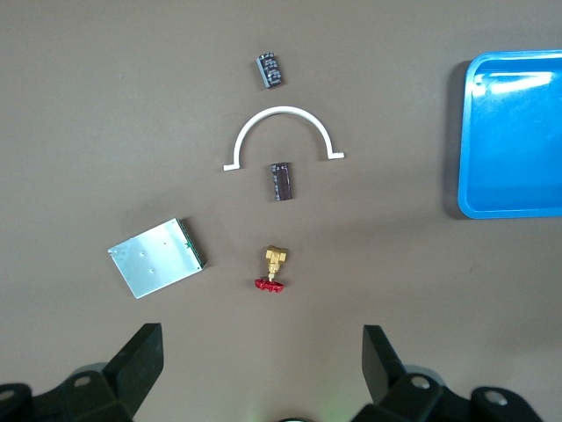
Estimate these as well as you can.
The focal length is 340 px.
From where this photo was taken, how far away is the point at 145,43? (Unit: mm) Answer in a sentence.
The point at 145,43 is at a depth of 542 mm.
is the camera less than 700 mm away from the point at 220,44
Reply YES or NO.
YES
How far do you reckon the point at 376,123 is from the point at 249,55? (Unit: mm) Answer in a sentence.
Measured point to point, the point at 376,123 and the point at 249,55 are 235 mm apart.
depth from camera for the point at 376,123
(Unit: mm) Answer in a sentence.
From the look of it, the point at 376,123 is 570 mm from the camera.
